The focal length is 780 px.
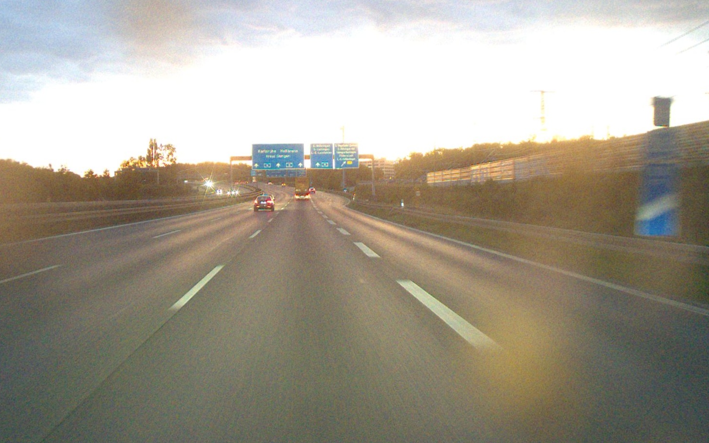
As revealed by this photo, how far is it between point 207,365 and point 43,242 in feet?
63.0

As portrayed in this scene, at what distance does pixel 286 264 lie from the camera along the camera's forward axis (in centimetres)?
1732

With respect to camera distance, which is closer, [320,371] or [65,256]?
[320,371]

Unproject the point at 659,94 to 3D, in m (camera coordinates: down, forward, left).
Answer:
(-2.54, 16.62, -6.37)

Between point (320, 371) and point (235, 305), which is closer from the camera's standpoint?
point (320, 371)

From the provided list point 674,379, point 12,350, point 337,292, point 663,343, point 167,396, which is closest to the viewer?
point 167,396

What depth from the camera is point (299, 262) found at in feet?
58.7

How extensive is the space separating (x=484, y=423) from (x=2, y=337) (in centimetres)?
543

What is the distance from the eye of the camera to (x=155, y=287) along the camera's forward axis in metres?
12.8

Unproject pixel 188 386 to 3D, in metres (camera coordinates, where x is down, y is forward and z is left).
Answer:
(1.26, 6.24, 1.32)

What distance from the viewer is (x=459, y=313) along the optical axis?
10.3 meters

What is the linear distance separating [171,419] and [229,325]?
12.7 feet

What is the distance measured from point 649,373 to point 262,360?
3.43 metres

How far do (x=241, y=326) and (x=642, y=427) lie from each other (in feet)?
16.3

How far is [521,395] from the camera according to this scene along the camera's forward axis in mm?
6127

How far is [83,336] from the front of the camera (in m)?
8.43

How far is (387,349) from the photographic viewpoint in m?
7.86

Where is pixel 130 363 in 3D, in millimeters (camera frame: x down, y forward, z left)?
(1212, 6981, 2012)

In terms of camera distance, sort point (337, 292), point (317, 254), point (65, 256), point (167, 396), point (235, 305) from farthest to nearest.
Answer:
point (317, 254) > point (65, 256) > point (337, 292) > point (235, 305) > point (167, 396)

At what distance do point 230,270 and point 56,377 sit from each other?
910 cm

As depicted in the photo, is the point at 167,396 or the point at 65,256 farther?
the point at 65,256

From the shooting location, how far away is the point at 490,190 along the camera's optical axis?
7672 centimetres

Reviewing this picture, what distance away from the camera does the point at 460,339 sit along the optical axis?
8.53 m
